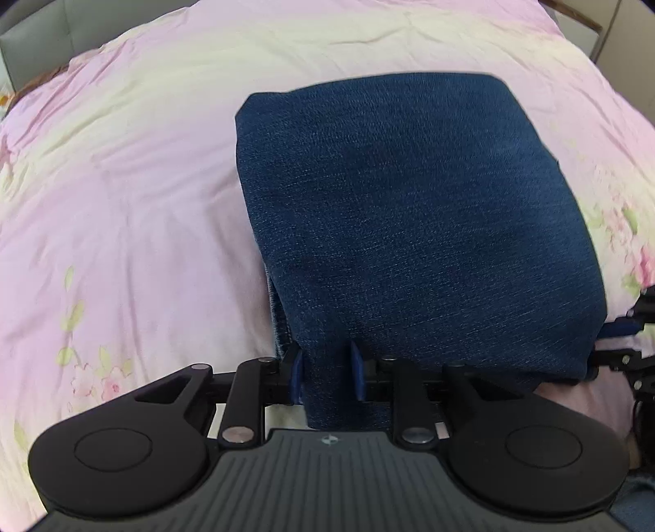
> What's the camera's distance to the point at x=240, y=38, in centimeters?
Roughly 34.4 centimeters.
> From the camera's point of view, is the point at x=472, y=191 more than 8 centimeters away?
Yes.
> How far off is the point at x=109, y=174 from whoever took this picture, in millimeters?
Roughly 234 millimeters.
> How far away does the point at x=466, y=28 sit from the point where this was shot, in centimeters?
Roughly 39.6 centimeters.
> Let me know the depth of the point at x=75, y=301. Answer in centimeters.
Roughly 17.5 centimeters.
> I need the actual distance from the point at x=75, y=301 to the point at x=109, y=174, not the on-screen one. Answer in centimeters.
Roughly 13.5 centimeters.
